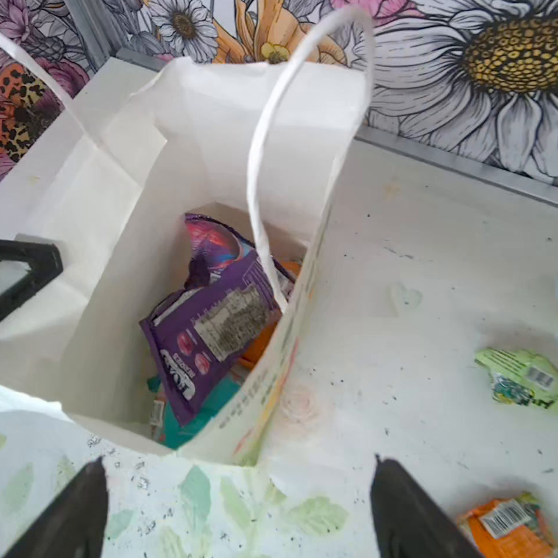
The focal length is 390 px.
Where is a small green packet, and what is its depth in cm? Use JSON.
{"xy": [524, 381], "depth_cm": 32.7}
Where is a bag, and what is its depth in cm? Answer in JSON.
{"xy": [115, 191], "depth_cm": 24.3}
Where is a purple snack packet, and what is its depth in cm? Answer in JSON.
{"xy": [211, 324], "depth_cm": 31.6}
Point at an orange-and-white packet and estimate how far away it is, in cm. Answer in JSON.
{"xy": [510, 530], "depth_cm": 29.9}
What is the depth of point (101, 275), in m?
0.237
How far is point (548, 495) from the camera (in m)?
0.335
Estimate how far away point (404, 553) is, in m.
0.075
